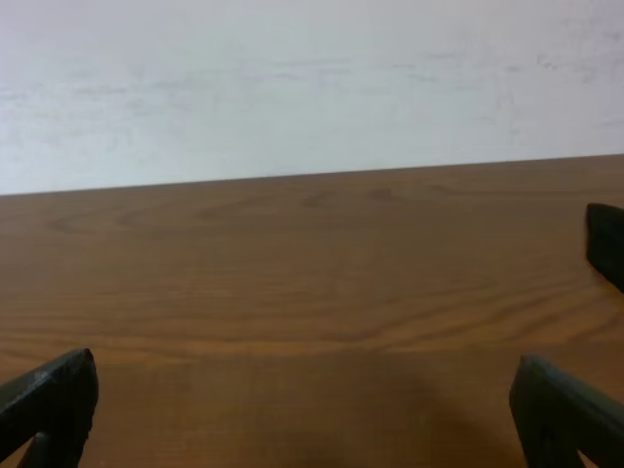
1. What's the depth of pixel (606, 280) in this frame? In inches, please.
14.8
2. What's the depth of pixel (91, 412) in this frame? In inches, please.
3.7
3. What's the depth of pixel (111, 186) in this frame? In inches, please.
24.5
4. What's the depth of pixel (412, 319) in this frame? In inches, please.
13.7
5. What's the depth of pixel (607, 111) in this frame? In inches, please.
22.7
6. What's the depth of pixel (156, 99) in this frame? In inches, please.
21.9
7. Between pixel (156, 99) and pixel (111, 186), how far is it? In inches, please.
6.2
